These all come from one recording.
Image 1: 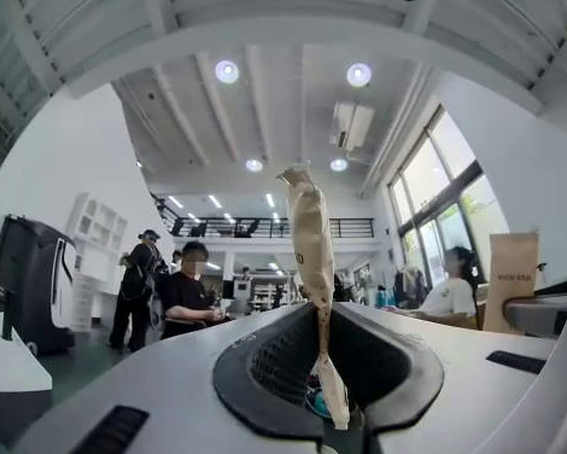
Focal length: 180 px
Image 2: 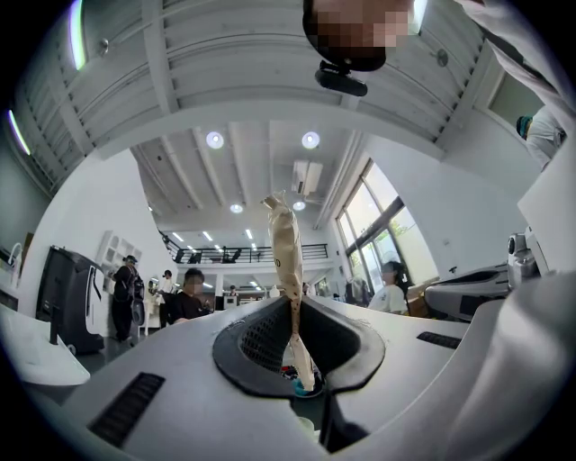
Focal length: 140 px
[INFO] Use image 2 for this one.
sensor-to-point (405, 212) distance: 2.70 metres
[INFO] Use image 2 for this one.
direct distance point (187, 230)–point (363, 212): 7.86 metres
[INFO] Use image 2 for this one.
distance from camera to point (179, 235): 5.98 metres
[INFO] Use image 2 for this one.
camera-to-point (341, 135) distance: 4.02 metres
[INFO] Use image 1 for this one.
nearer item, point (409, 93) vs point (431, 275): Point (409, 93)
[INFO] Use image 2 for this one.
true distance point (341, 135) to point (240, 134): 3.51 metres
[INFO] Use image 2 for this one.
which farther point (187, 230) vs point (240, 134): Point (187, 230)
